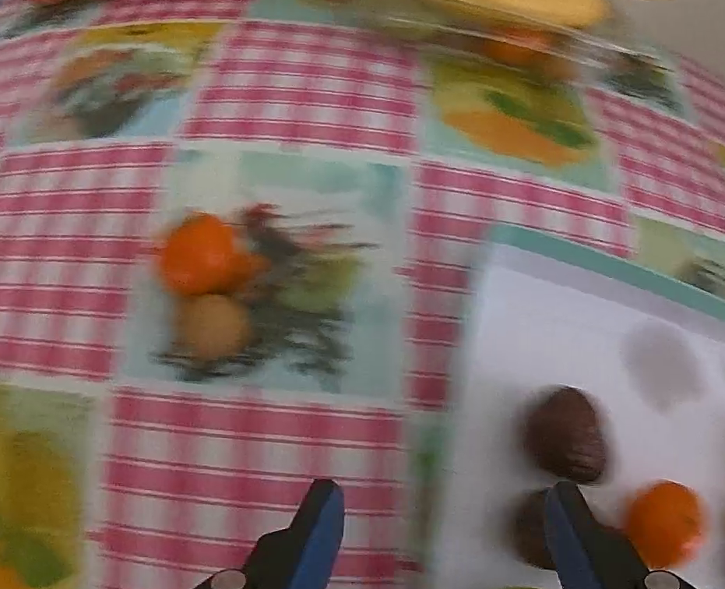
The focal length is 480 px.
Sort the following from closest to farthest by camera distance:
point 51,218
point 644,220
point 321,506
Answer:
point 321,506, point 51,218, point 644,220

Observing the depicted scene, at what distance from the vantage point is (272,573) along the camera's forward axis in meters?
0.075

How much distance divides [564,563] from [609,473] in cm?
10.2

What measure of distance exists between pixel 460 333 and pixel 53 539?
0.660 ft

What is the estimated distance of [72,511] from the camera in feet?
0.512

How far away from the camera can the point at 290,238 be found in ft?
0.712

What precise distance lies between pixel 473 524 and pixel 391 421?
53 mm

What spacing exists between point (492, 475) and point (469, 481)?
10 mm

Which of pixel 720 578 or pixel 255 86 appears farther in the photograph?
pixel 255 86

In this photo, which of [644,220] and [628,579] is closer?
[628,579]

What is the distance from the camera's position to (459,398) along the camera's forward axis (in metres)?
0.191

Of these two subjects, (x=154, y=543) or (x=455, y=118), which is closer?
(x=154, y=543)

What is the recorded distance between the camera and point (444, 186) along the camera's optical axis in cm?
23.5

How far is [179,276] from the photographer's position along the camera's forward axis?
17.5 centimetres

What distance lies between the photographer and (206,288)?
18.2cm

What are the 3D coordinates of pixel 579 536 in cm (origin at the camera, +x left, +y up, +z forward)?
(-4.2, -4.8, 7.9)

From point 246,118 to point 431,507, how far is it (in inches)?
8.28

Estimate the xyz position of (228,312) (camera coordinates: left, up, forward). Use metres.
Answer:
(0.052, -0.006, 0.179)

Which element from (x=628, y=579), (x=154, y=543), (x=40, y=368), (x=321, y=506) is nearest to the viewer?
(x=628, y=579)

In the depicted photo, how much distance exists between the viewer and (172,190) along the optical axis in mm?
220

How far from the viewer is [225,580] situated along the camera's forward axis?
2.83 inches

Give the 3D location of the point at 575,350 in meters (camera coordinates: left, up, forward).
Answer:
(-0.099, -0.025, 0.207)

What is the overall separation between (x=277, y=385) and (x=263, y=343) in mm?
19
